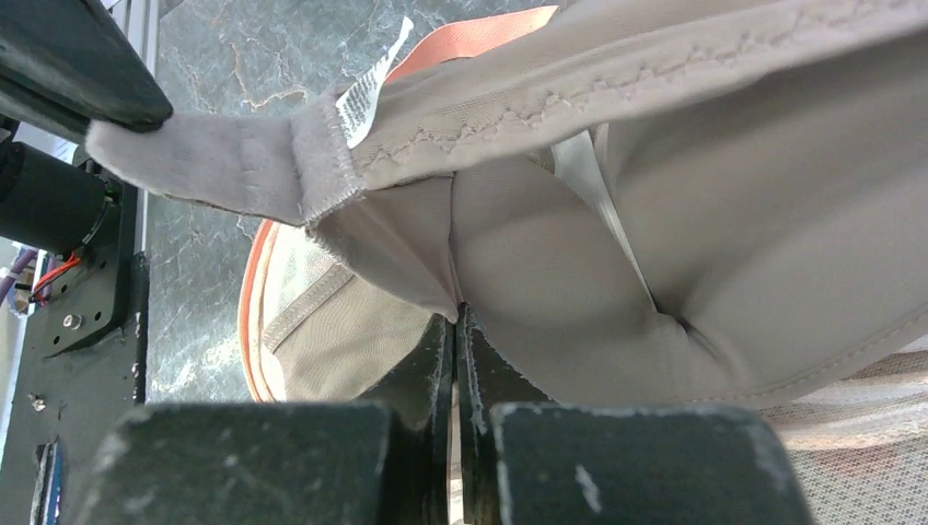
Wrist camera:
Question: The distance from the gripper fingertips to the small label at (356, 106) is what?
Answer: About 0.073 meters from the small label at (356, 106).

